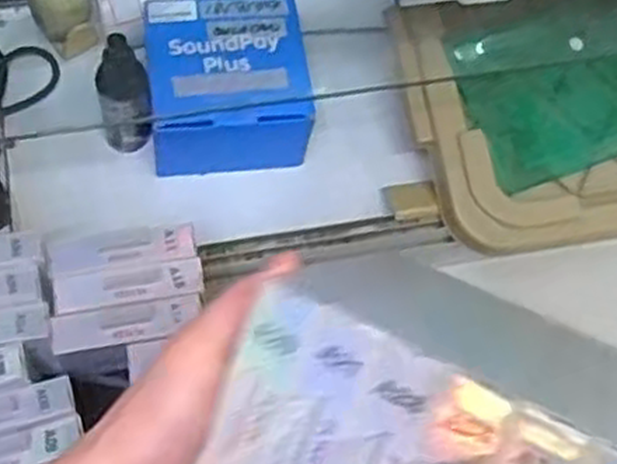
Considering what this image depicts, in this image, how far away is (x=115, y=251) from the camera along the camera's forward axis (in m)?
0.609

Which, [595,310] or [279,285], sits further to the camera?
[595,310]

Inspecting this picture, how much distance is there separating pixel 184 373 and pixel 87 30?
0.535 meters

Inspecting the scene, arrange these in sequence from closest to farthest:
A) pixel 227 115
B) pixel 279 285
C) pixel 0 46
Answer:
pixel 279 285 < pixel 227 115 < pixel 0 46

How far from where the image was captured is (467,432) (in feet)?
1.081

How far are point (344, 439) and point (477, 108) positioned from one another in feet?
1.543

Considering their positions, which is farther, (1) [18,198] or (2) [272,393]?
(1) [18,198]

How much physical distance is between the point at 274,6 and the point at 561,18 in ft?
0.812

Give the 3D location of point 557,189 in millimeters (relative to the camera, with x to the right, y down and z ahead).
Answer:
(206, -36, 763)

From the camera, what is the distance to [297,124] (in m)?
0.721

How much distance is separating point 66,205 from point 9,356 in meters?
0.211

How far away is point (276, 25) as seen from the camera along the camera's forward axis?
0.734 metres

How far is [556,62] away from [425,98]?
0.120 m

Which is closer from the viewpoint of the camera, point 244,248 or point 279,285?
point 279,285

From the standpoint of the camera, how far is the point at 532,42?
0.770 metres

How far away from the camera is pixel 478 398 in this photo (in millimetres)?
329

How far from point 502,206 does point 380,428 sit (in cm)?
44.1

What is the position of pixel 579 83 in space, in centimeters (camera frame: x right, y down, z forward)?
(23.2, -12.8, 78.2)

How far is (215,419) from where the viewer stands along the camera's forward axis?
0.354 m

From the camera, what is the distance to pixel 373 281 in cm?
50.9

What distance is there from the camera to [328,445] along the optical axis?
0.344 meters

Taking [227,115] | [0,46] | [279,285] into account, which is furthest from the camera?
[0,46]

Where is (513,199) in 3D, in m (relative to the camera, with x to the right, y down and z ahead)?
(0.168, -0.027, 0.753)
